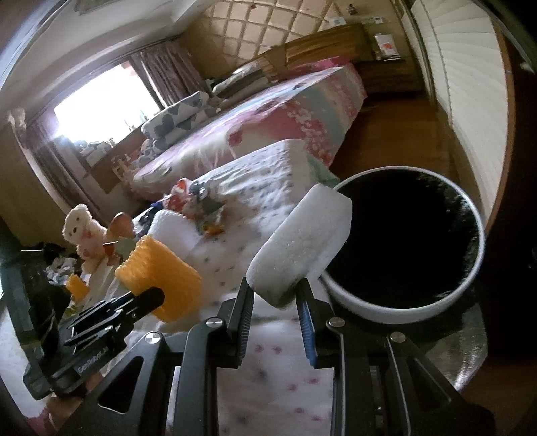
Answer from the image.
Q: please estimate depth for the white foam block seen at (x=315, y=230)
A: 4.4 in
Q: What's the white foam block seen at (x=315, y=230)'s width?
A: 1.4 in
